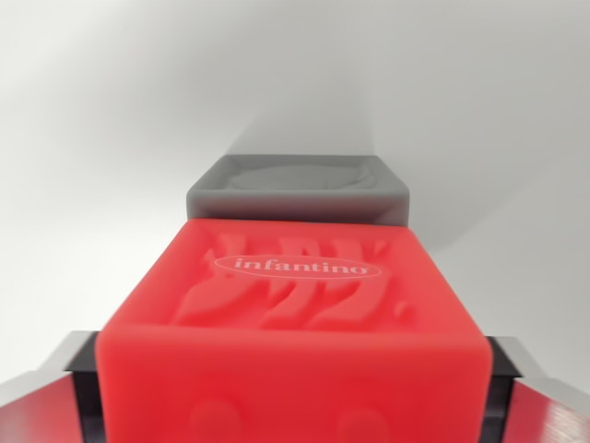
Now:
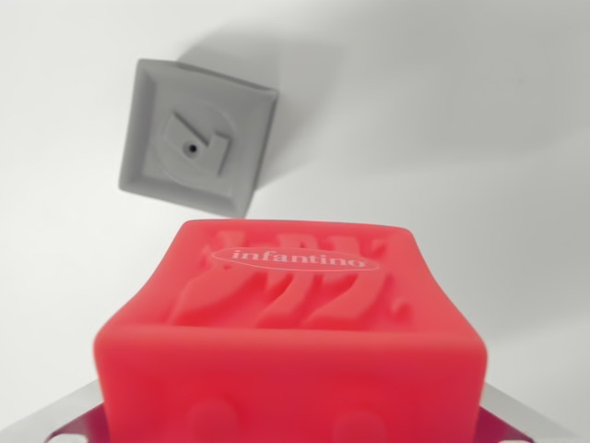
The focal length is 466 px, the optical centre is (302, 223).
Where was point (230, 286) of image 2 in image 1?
moved
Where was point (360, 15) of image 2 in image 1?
[478, 17]
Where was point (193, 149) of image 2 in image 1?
hidden
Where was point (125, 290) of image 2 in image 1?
out of view
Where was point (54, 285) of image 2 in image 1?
out of view
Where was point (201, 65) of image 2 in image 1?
[261, 150]
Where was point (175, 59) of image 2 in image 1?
[224, 152]
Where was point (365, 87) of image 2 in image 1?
[503, 118]
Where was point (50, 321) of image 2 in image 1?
out of view
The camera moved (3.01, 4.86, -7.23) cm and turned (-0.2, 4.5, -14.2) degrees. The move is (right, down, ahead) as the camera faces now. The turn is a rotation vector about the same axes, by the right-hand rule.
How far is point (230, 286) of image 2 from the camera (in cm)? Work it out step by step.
Match in image 1: it moved, so can't triangulate
Depth ≈ 8.2 cm
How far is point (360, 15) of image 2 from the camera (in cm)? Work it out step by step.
Match in image 1: (478, 17)
Lens distortion: small
Corrected for the turn = (478, 17) rotated by (0.2, -4.5, 14.2) degrees = (481, 65)
Disparity in x = 481 − 360 = 121 px
Pixels from centre = 481 − 302 = 179 px
Depth = (focal length × move right − pixels from centre × move ahead) ÷ disparity = (466 × 3.01 − 179 × (-7.23)) ÷ 121 = (1402.66 − (-1294.17)) ÷ 121 = 2696.83 ÷ 121 = 22.3 cm
